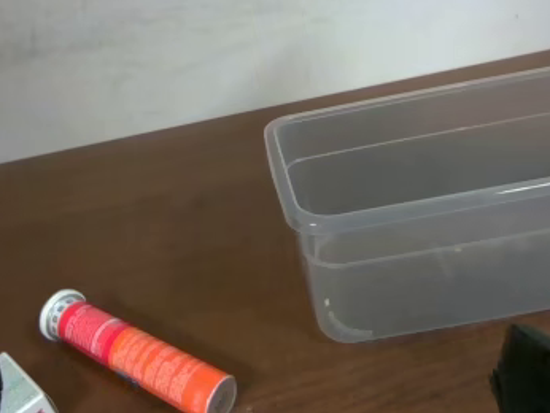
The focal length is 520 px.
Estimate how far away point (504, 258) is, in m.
0.272
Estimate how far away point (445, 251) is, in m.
0.265
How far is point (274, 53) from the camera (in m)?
0.605
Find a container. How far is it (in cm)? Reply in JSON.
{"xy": [471, 213], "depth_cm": 25.4}
